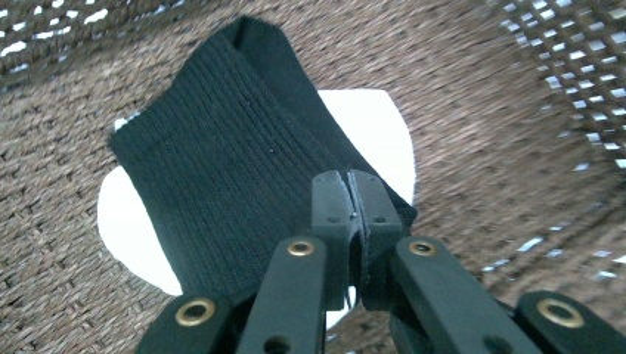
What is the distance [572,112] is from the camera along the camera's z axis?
20.7 centimetres

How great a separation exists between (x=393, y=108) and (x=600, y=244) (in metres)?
0.16

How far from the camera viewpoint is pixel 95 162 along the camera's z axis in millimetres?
186

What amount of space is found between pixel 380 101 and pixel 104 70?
170 mm

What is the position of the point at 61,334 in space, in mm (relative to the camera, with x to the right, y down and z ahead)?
(-136, 85, 171)

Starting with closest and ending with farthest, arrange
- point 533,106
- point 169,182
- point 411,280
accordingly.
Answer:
1. point 411,280
2. point 169,182
3. point 533,106

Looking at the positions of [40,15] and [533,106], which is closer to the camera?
[40,15]

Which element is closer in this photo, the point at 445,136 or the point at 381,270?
the point at 381,270

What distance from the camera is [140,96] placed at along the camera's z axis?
0.20 metres

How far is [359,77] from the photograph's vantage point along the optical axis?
206mm

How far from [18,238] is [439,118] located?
0.26 metres

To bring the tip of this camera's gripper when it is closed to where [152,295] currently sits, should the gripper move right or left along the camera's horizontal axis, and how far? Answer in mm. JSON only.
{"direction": "left", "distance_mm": 99}

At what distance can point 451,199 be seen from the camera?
196 mm

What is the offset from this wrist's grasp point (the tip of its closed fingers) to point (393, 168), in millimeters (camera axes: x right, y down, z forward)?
(35, -12, 65)

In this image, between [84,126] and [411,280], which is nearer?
[411,280]

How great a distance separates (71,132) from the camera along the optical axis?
7.42 inches

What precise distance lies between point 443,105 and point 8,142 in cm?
26.3

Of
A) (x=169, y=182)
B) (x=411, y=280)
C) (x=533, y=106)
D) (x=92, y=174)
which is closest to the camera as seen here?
(x=411, y=280)

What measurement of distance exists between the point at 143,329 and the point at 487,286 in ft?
0.65

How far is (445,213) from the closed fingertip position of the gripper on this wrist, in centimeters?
10.8

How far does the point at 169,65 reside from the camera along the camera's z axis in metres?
0.20

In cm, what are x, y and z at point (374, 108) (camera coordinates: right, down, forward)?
(3.6, -4.0, 18.9)

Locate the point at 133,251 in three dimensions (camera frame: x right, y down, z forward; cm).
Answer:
(-8.8, 3.6, 15.6)

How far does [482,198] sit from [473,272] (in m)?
0.04

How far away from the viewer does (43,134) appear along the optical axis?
18.6cm

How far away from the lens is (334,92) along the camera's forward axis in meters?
0.19

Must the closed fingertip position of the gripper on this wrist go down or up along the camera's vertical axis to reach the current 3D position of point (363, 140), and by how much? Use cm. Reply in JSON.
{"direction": "up", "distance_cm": 2.8}
